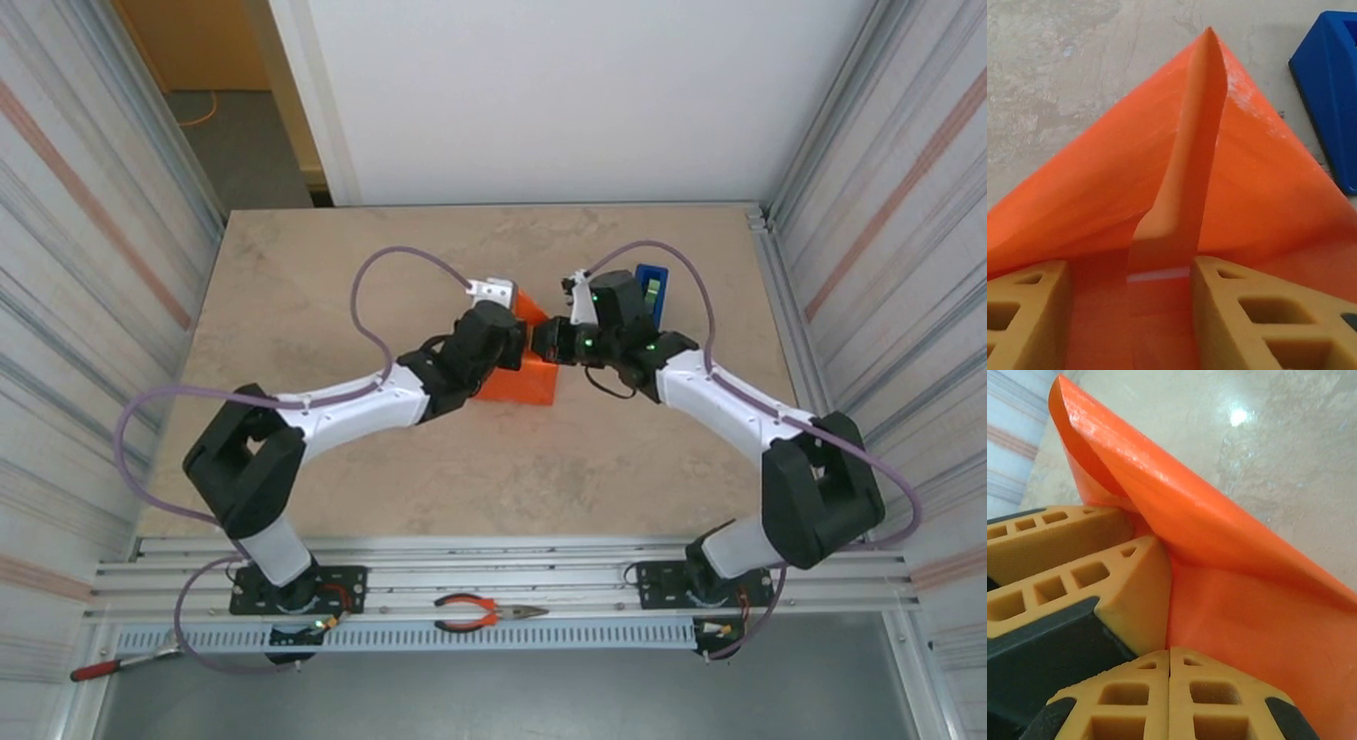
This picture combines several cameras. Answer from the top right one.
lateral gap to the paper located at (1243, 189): Right 1.1 inches
